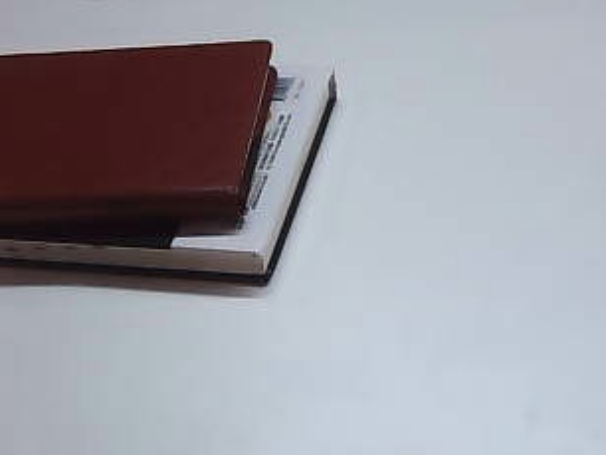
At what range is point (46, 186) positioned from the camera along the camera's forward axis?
504 mm

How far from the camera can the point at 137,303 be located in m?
0.489

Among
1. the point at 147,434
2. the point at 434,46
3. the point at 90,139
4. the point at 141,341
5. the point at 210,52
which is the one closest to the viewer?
the point at 147,434

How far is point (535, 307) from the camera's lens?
1.460 ft

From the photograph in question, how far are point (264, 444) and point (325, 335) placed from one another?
6.9cm

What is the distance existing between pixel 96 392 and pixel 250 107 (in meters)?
0.188

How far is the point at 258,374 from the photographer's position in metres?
0.439

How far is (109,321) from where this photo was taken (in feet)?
1.580

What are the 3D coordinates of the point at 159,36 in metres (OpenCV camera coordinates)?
(-0.107, -0.142, 0.699)

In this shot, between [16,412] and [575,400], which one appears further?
[16,412]

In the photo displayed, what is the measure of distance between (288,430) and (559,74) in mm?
313

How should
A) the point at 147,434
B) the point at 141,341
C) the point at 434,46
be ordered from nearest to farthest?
the point at 147,434, the point at 141,341, the point at 434,46

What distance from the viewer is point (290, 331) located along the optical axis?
1.501ft

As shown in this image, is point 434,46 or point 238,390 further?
point 434,46

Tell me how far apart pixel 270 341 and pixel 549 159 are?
20.2 centimetres

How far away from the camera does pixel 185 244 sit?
19.07 inches

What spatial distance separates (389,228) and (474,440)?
148 mm

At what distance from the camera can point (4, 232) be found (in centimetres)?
51.6

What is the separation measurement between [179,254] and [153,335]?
0.047 m

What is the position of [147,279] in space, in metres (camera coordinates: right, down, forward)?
(-0.086, 0.029, 0.502)

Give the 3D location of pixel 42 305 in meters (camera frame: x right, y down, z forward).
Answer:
(-0.142, 0.043, 0.498)

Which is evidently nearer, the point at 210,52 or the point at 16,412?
the point at 16,412

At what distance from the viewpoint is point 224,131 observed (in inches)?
20.34
